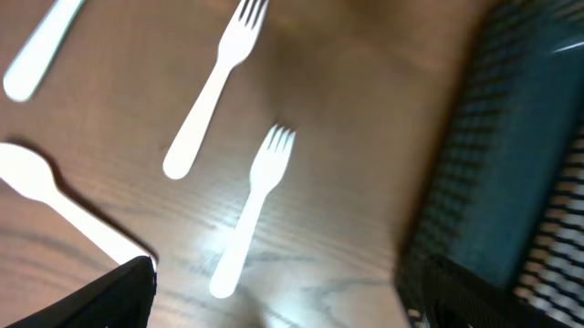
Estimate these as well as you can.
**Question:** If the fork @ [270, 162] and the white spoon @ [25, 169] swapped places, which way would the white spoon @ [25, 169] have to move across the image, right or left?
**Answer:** Right.

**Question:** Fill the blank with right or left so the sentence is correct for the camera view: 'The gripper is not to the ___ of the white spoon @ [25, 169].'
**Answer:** Left.

